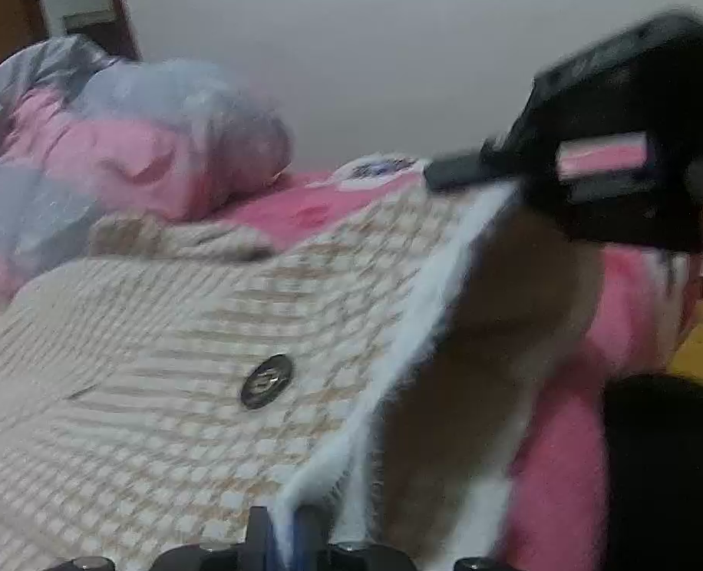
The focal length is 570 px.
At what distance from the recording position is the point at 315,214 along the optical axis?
73.0 centimetres

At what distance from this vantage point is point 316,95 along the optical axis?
1.720 meters

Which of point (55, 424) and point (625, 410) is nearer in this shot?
point (625, 410)

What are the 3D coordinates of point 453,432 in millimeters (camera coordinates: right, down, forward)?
(41, 57, 221)

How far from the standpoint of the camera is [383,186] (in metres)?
0.783

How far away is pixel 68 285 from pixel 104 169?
29.2cm

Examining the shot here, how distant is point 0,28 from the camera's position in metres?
2.063

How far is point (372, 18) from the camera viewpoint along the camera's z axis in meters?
1.524

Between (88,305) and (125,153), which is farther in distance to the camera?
(125,153)

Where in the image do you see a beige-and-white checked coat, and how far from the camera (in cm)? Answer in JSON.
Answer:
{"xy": [134, 399], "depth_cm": 30.9}

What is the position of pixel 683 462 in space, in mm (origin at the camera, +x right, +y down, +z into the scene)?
(153, 71, 219)

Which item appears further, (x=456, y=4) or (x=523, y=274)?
(x=456, y=4)

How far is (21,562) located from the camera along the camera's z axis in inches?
7.78

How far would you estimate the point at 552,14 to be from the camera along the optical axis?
1.281 metres

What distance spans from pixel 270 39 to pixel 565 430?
1.740 m

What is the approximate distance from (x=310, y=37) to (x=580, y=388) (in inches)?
63.71

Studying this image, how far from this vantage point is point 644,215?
0.218 metres

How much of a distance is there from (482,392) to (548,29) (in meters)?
1.359
